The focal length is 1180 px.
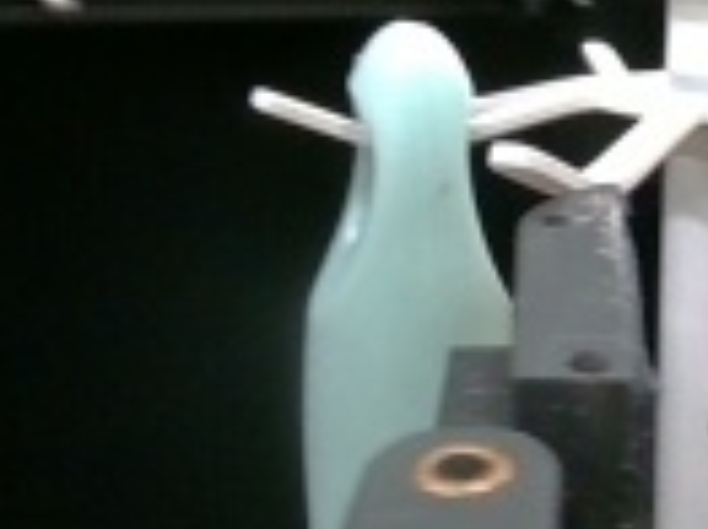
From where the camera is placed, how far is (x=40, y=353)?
1.212m

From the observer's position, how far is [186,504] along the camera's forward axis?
1337 millimetres

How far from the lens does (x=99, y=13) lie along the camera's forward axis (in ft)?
3.611

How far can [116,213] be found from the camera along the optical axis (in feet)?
3.985

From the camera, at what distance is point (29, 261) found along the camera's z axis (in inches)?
46.66

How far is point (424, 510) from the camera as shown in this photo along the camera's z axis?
68 millimetres

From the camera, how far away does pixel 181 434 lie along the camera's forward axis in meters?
1.315

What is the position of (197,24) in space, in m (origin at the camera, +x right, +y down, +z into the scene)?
(-0.144, -0.235, 1.201)

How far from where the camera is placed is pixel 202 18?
3.823 ft

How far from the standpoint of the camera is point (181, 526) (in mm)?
1340
